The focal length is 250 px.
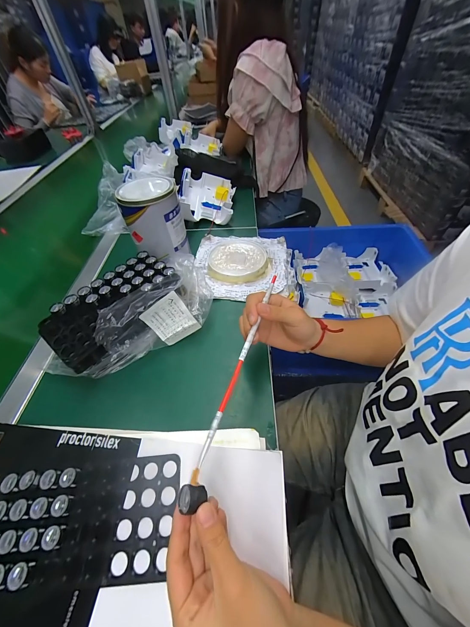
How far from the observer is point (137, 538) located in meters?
0.247

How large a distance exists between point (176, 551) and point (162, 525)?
0.222ft

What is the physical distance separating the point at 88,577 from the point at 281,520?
0.610 ft

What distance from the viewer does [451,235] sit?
1412 mm

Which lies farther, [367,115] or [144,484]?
[367,115]

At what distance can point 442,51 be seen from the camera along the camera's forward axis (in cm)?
123.2

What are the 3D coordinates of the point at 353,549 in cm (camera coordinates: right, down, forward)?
(16.5, 32.8, 36.0)

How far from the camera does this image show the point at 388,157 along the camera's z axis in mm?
1759

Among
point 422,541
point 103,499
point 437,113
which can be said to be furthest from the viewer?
point 437,113

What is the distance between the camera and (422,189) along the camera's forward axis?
1.369 m

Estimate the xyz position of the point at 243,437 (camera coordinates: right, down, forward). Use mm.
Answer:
(9, 146, 298)

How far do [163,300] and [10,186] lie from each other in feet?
3.394

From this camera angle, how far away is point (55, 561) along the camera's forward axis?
0.236 m

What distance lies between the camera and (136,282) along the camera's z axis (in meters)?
0.369

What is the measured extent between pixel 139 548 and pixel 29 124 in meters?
2.174

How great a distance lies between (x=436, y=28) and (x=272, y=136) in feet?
4.563

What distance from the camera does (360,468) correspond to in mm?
316

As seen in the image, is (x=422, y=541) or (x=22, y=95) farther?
(x=22, y=95)

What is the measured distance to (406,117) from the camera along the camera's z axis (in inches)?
60.22

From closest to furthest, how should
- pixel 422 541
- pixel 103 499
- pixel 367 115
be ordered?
pixel 422 541 → pixel 103 499 → pixel 367 115

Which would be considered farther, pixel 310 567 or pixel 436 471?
pixel 310 567

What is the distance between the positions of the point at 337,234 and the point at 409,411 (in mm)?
716

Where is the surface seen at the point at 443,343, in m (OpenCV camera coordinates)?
(0.208, 0.029, 0.254)
